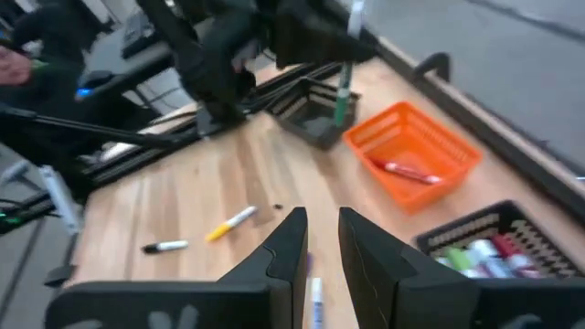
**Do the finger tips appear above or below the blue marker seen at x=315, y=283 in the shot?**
above

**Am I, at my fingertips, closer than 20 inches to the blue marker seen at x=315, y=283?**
yes

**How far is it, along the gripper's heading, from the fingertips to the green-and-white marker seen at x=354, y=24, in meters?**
about 0.175 meters

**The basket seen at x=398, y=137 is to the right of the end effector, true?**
yes

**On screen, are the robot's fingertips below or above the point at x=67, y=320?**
above

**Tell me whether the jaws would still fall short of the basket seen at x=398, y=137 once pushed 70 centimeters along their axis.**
no

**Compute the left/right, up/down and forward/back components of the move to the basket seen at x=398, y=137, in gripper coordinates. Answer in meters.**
right 0.158 meters, then down 0.068 meters, then forward 0.362 meters

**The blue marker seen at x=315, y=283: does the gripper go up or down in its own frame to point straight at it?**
down

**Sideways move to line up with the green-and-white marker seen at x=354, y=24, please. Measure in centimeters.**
right 4.0 centimeters

